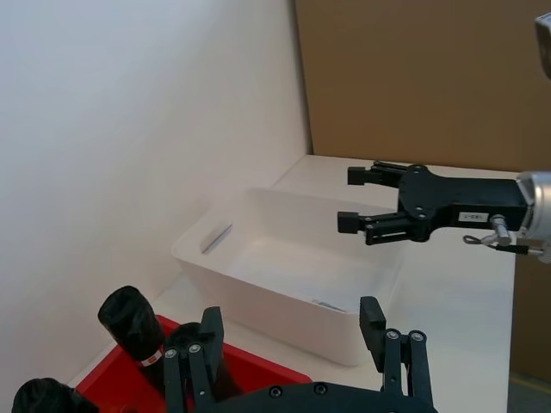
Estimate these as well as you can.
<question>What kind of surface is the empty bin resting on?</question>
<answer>A plain white tabletop</answer>
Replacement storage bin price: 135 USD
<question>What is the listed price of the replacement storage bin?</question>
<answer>The replacement storage bin is listed at 135 USD.</answer>
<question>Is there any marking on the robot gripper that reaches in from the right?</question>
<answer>Yes, it has a small white label with dark printing on its black body.</answer>
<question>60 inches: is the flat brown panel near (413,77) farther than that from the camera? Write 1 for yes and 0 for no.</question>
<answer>0</answer>
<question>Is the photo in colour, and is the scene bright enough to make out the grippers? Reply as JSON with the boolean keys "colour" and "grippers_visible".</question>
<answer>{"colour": true, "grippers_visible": true}</answer>
